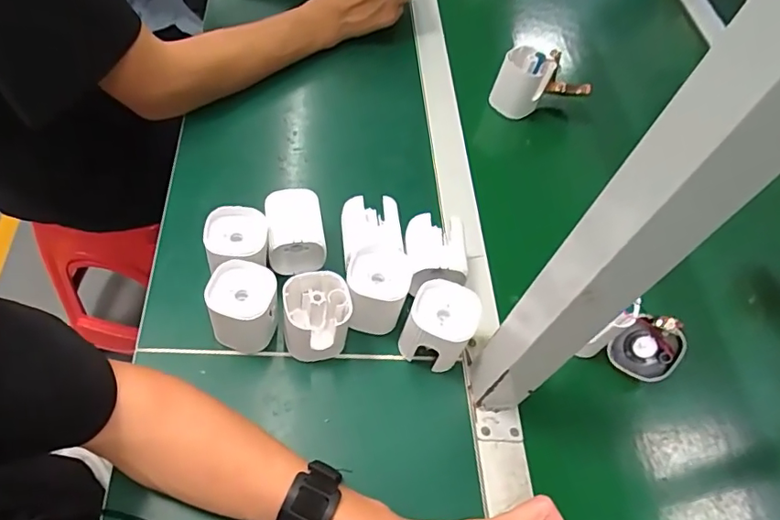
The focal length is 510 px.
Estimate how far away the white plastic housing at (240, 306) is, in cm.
45.1
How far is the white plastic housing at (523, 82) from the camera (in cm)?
63.2
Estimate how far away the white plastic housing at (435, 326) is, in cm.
44.9
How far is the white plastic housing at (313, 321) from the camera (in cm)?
44.8
